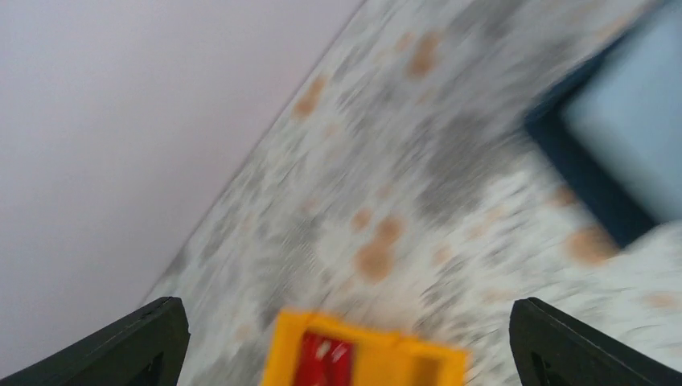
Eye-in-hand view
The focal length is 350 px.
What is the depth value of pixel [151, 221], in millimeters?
469 millimeters
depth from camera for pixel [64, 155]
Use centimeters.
35.3 centimeters
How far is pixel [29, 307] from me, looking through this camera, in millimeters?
398 millimeters
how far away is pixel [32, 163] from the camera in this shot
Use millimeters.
335 millimeters
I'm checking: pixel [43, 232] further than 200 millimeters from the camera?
yes
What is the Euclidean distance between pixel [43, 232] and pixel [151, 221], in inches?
4.6 inches
